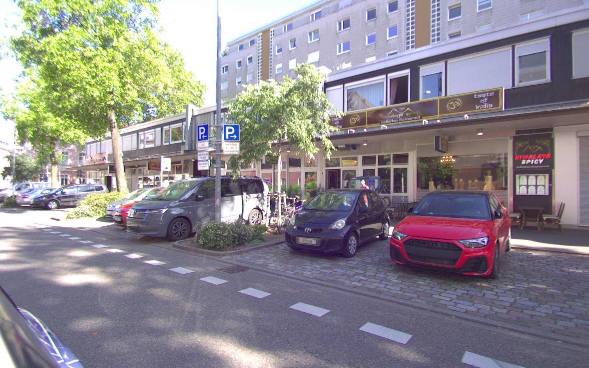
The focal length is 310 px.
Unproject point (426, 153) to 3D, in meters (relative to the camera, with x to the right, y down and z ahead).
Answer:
(5.81, -1.21, 13.04)

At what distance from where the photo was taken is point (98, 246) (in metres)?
8.27

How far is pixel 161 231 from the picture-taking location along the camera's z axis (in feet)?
27.9

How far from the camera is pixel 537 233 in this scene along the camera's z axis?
9062 millimetres

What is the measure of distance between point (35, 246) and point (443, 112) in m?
13.0

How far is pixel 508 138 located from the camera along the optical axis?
11242mm

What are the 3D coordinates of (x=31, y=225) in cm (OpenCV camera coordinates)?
(-1107, 176, 1312)

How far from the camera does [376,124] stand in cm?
1225

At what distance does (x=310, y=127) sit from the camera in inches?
392

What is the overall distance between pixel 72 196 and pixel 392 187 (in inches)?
850

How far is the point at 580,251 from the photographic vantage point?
670 centimetres

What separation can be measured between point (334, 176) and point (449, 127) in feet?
22.9

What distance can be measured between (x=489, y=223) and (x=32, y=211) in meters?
26.4

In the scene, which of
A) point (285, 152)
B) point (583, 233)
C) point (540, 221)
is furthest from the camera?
point (285, 152)

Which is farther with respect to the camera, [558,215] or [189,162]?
[189,162]

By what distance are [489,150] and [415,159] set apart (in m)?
2.70

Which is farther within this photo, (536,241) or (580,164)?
(580,164)

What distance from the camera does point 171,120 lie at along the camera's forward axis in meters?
25.7

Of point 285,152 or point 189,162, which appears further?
point 189,162

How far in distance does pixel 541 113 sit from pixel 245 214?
970 centimetres

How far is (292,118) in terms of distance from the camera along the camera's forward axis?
9.90 meters

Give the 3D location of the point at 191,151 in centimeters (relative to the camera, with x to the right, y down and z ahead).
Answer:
(-770, -237, 2398)

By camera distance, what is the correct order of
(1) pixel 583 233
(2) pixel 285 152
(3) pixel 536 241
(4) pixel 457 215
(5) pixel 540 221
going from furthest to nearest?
(2) pixel 285 152 → (5) pixel 540 221 → (1) pixel 583 233 → (3) pixel 536 241 → (4) pixel 457 215
